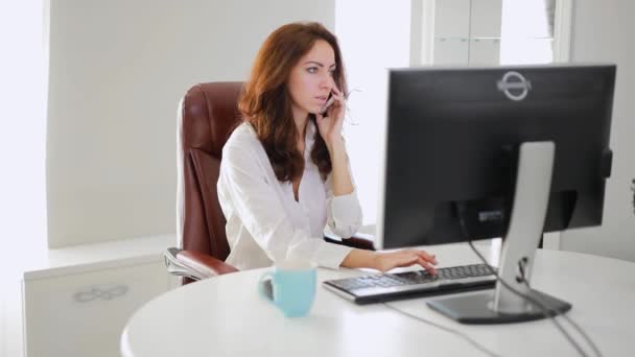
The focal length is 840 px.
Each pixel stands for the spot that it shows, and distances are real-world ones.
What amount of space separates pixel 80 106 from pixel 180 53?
45cm

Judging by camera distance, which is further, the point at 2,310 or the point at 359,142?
the point at 359,142

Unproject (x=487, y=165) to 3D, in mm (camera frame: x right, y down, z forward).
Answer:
(307, -24, 1522)

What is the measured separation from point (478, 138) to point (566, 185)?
23 cm

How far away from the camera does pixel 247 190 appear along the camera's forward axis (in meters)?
2.12

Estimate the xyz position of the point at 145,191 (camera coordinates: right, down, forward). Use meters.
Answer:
(-0.67, 0.05, 3.29)

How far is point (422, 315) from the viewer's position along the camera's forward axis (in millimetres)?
1543

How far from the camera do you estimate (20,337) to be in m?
2.82

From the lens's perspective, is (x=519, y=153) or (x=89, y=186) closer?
(x=519, y=153)

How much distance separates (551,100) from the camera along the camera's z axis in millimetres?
1562

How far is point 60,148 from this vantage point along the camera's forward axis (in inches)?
120

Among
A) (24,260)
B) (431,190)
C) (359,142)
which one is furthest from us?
(359,142)

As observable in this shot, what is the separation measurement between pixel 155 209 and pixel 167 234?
0.40ft

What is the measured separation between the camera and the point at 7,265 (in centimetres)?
293

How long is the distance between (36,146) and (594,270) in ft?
6.57

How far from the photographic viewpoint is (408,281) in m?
1.72

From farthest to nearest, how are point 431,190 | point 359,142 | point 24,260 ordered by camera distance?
1. point 359,142
2. point 24,260
3. point 431,190

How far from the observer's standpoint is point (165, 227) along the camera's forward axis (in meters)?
3.38

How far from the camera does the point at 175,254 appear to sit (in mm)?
2250

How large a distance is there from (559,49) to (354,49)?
3.06 ft

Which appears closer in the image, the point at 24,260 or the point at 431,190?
the point at 431,190

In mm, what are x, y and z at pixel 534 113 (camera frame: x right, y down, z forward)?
(397, -120, 1544)

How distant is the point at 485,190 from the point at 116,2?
6.53 feet
